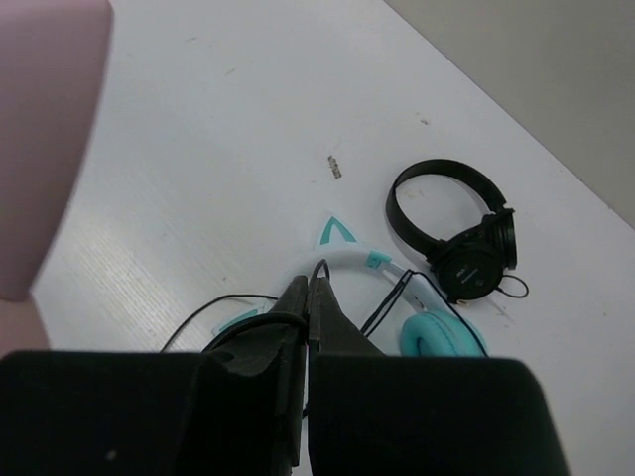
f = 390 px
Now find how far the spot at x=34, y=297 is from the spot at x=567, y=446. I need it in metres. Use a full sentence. The direct distance between the spot at x=567, y=446 and the spot at x=34, y=297 works out to 0.533 metres.
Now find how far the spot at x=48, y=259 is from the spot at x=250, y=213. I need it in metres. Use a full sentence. The direct distance between the spot at x=250, y=213 and the spot at x=48, y=259 works out to 0.182 metres.
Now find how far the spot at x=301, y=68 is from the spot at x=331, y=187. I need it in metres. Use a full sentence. The direct distance between the spot at x=331, y=187 and the spot at x=301, y=68 works out to 0.179 metres.
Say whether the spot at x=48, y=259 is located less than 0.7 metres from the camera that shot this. yes
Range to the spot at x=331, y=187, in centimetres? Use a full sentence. The estimated depth of the spot at x=331, y=187 from the camera is 44.8 centimetres.
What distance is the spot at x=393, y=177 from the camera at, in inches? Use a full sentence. The depth of the spot at x=393, y=177 is 19.0 inches.
